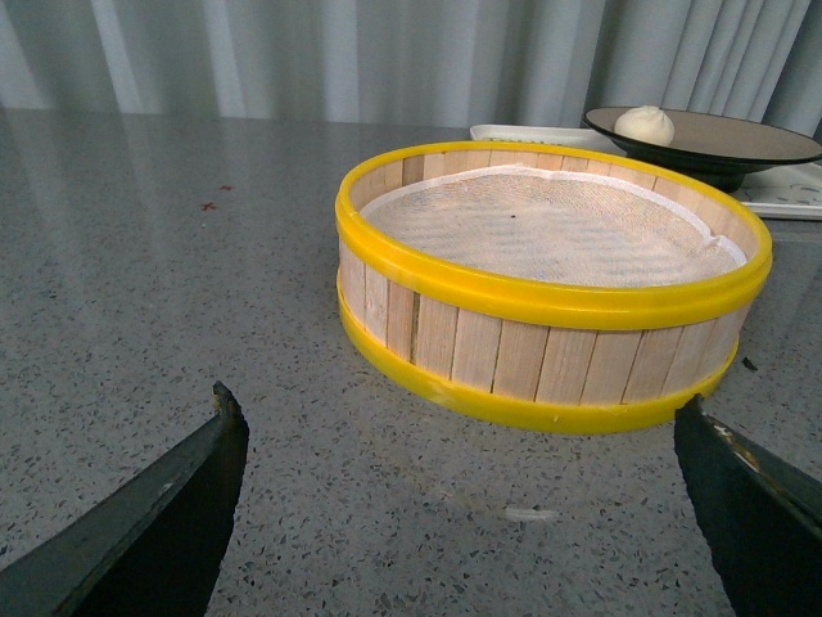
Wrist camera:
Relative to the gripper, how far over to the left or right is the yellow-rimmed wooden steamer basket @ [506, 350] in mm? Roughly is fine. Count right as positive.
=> 28
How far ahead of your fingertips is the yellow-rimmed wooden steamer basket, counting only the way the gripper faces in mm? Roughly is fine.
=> 85
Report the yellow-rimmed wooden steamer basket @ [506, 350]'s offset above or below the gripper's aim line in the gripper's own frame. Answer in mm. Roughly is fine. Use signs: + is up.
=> -40
